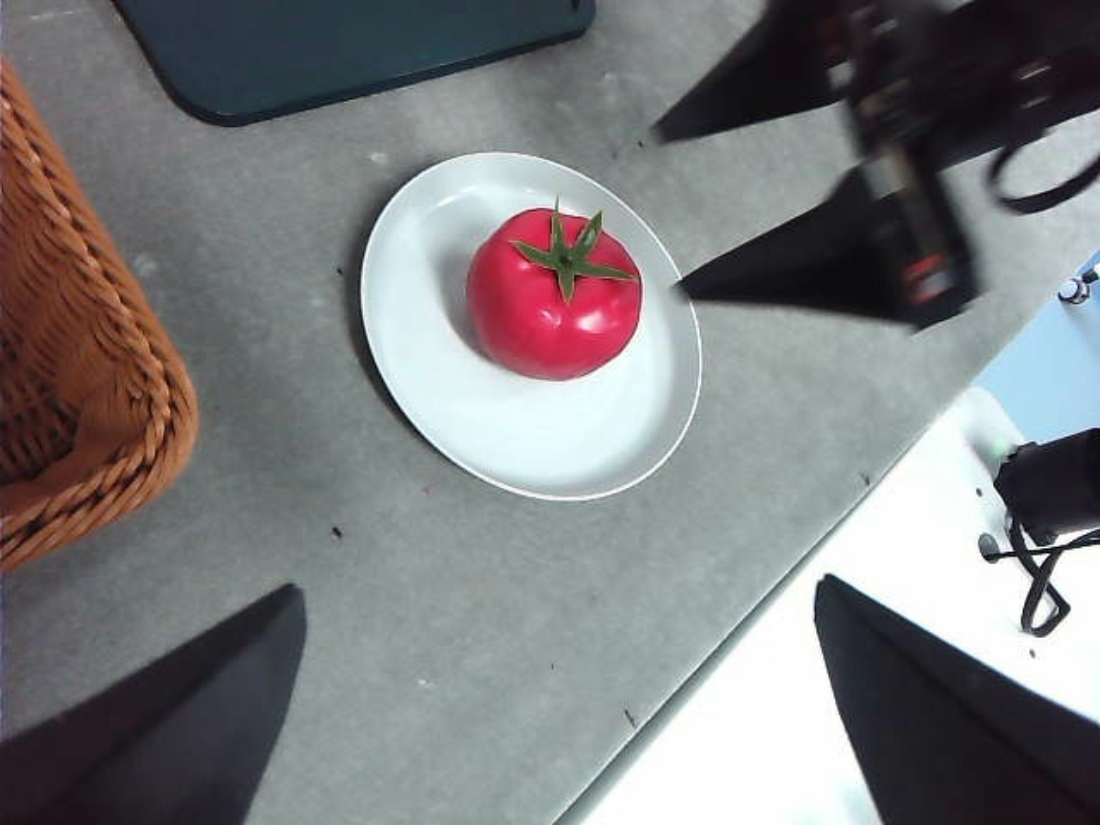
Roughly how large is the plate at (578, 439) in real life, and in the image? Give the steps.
Actual size ≈ 18.7 cm
Edges: (397, 193), (664, 459)
Size in the image = √((664 - 397)² + (459 - 193)²) = 377 px
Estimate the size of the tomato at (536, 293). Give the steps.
Actual size ≈ 8.2 cm
Edges: (466, 293), (640, 293)
Size in the image = 640 - 466 = 174 px
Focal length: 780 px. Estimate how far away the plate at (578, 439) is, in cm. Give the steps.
Depth = focal length × actual size / size in the image = 780 × 18.7 / 377 = 38.7 cm
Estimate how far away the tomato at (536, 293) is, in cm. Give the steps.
Depth = focal length × actual size / size in the image = 780 × 8.2 / 174 = 36.8 cm
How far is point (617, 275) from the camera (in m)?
0.353
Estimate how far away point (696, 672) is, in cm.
38.9
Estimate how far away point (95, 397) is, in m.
0.276
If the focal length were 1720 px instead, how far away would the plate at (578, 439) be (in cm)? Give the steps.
Depth = focal length × actual size / size in the image = 1720 × 18.7 / 377 = 85.3 cm
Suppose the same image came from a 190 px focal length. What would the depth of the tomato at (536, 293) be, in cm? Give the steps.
Depth = focal length × actual size / size in the image = 190 × 8.2 / 174 = 9.0 cm
